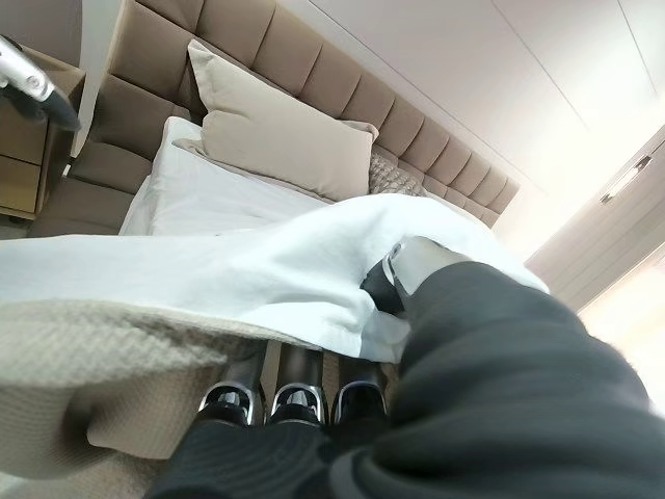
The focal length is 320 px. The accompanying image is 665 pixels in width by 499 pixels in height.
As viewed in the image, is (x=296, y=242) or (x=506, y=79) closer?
(x=296, y=242)

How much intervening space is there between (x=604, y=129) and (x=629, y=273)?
1.091 metres

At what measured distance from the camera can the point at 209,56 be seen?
3.178 ft

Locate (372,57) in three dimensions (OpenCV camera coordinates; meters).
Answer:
(0.160, -0.845, 1.349)

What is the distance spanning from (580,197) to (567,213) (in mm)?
157

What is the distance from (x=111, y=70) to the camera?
917 mm

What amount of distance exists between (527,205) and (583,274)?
2.607 feet

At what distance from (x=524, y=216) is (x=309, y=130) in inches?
82.25

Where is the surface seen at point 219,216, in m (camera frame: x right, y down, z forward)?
(-0.241, -0.086, 0.672)

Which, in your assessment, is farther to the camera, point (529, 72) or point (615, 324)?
point (615, 324)

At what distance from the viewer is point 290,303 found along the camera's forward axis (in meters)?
0.108

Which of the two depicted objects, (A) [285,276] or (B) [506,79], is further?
(B) [506,79]

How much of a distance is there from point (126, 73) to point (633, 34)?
95.73 inches

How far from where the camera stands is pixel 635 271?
7.798ft

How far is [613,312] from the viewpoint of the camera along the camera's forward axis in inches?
97.82

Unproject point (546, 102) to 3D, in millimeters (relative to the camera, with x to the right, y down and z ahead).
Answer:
(1199, -883, 1823)

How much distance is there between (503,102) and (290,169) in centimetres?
140.1

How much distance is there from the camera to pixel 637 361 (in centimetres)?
239.7

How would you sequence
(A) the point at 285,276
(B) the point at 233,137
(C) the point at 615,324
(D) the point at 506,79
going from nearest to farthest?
(A) the point at 285,276 < (B) the point at 233,137 < (D) the point at 506,79 < (C) the point at 615,324

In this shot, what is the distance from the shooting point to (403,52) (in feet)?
4.540

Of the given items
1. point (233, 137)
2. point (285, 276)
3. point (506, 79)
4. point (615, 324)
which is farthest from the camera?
point (615, 324)

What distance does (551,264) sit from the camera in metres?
2.740

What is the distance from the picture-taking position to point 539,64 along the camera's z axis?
5.421 ft
